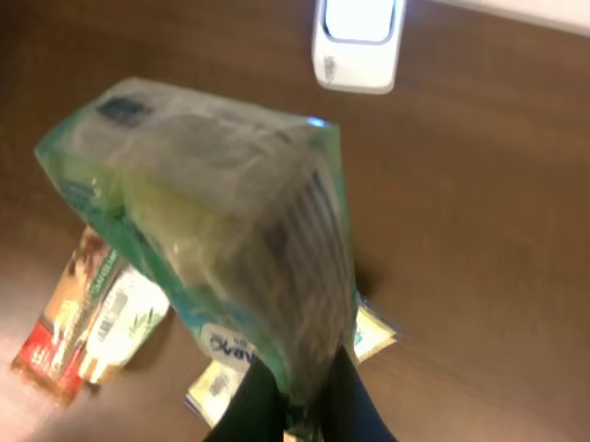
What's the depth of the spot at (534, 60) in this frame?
about 44.2 centimetres
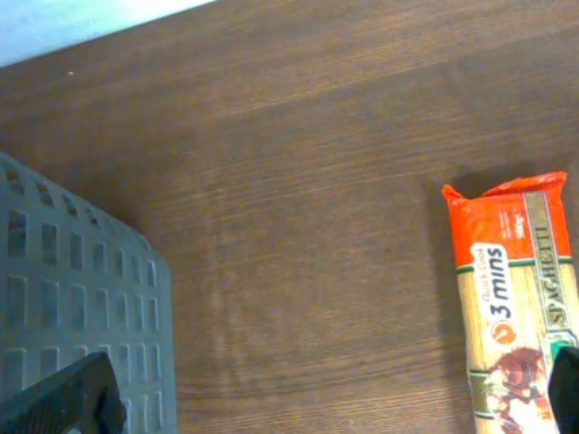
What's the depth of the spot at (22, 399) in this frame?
about 7.6 centimetres
